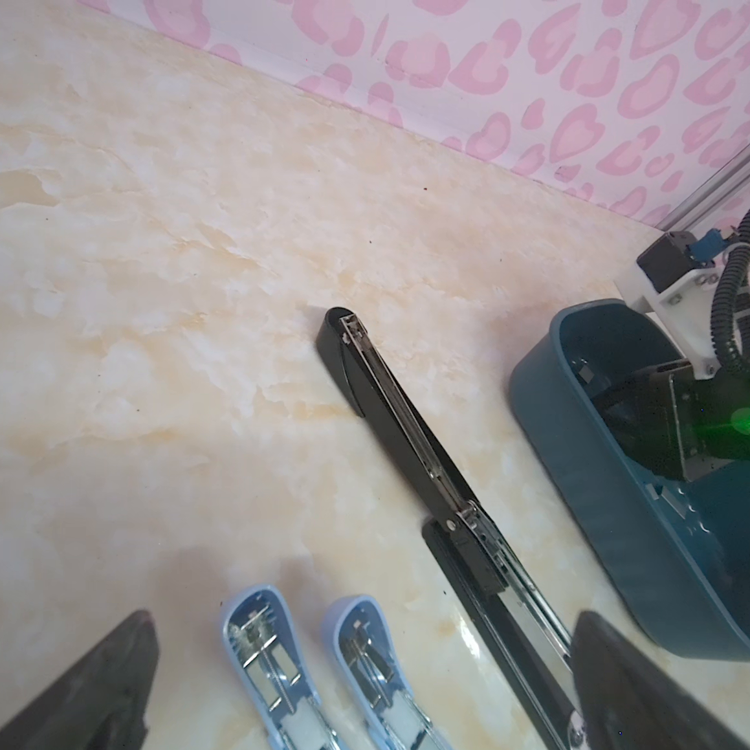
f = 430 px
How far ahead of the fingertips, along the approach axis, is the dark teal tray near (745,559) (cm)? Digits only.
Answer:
18.3
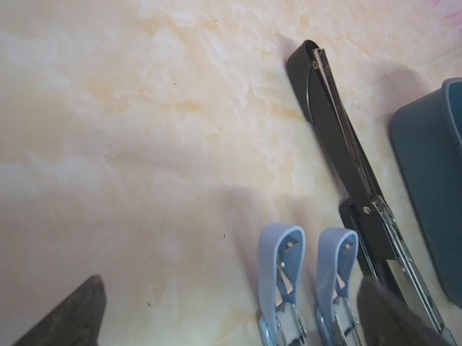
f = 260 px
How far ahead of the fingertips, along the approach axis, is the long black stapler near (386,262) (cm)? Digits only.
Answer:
8.9
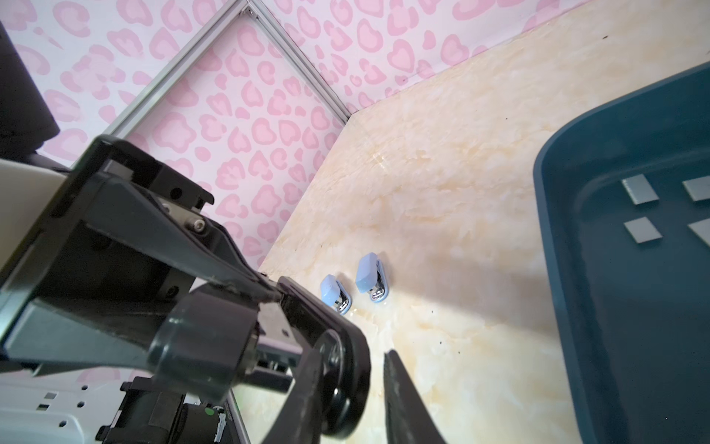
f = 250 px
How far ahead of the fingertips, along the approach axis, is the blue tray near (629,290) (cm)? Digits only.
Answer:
6.8
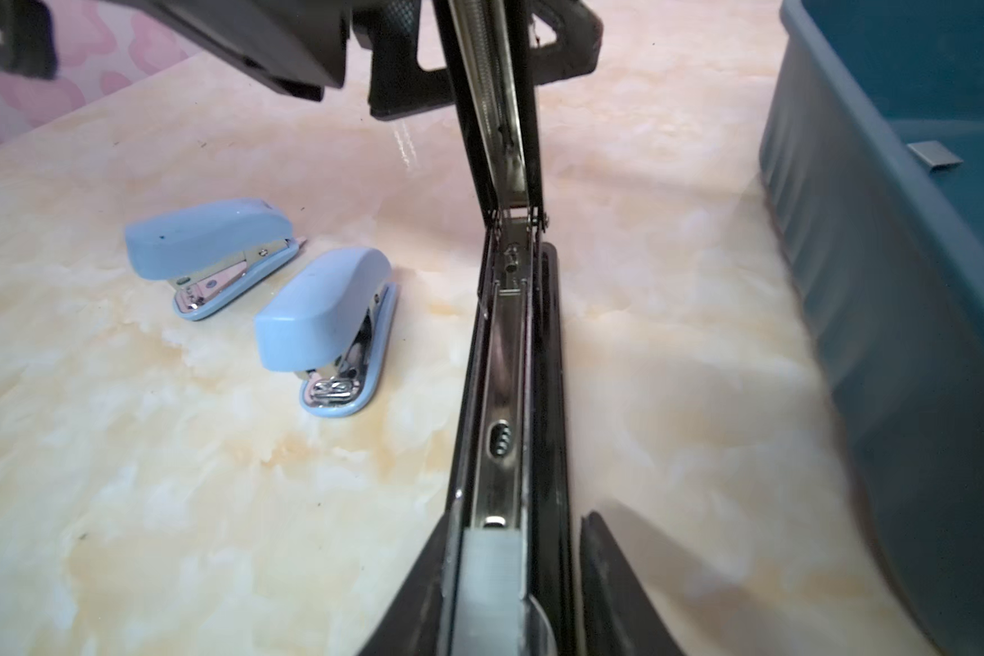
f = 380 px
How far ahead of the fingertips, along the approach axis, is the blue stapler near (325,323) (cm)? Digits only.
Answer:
4.2
